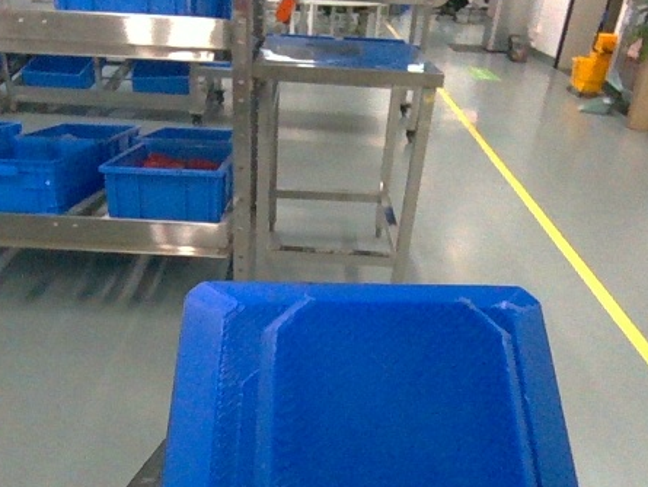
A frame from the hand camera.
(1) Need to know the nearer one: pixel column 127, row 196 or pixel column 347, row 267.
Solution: The closer one is pixel column 127, row 196.
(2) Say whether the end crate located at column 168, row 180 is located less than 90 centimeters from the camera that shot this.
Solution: no
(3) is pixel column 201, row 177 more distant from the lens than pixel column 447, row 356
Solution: yes
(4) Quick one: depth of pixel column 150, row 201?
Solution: That's 171 centimeters.
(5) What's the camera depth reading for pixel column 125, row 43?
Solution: About 147 centimeters.
